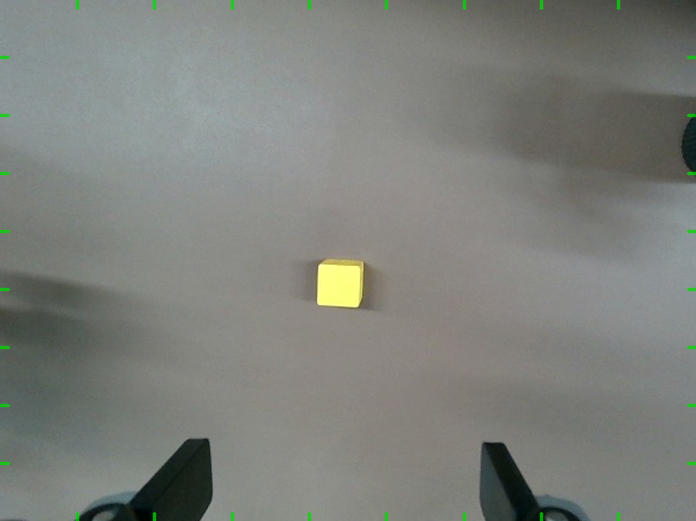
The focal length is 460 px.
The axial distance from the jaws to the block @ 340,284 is 14.9 inches.
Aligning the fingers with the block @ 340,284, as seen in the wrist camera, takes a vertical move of 0.7 inches up.
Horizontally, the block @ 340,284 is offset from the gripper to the left.
